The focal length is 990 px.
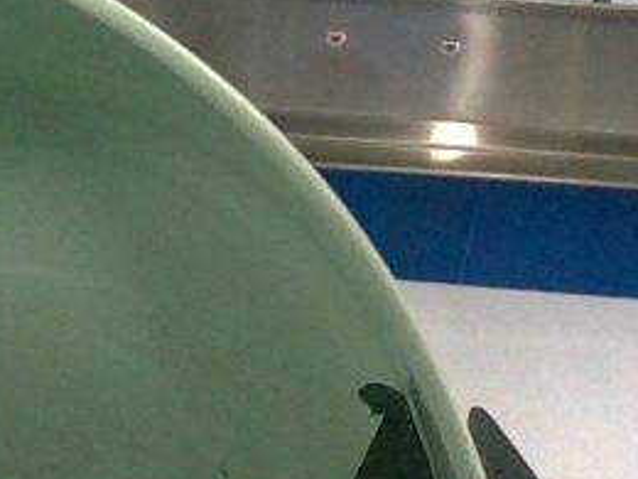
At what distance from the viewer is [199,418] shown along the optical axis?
11.3 cm

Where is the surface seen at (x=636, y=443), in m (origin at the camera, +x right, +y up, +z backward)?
(0.167, -0.107, -0.515)

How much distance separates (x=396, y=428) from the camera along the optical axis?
8.5 centimetres

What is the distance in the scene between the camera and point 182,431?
0.374 ft

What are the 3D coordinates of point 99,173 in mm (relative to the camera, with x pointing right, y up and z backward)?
(-22, 7, -101)

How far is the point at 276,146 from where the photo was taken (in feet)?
0.228

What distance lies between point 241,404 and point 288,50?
418 mm

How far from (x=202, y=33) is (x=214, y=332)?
0.415 m

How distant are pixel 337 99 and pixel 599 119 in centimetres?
14.2

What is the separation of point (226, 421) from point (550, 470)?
417 millimetres

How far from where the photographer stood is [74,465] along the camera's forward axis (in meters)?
0.117

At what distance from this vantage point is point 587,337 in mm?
576

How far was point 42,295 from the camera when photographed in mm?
114

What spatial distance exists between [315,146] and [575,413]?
0.201 metres

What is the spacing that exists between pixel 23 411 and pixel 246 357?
0.098 feet

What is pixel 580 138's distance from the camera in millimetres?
535

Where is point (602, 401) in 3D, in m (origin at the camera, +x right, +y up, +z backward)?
(0.155, -0.089, -0.536)

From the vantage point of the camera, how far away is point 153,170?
9.5cm
